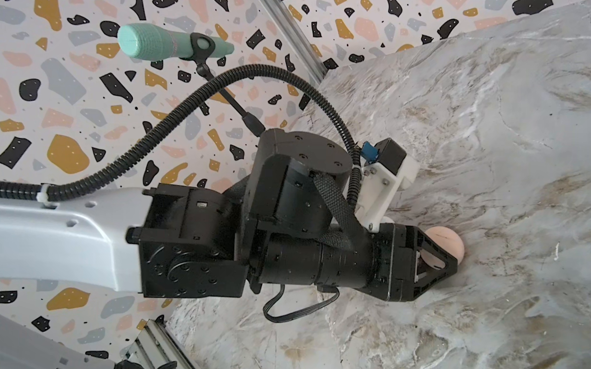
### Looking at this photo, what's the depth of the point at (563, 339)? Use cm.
about 24 cm

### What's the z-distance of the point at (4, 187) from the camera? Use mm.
about 237 mm

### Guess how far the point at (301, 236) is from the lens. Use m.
about 0.24 m

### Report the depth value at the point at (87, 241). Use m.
about 0.23 m

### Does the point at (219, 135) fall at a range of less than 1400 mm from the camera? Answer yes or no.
yes

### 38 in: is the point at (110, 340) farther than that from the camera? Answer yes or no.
no

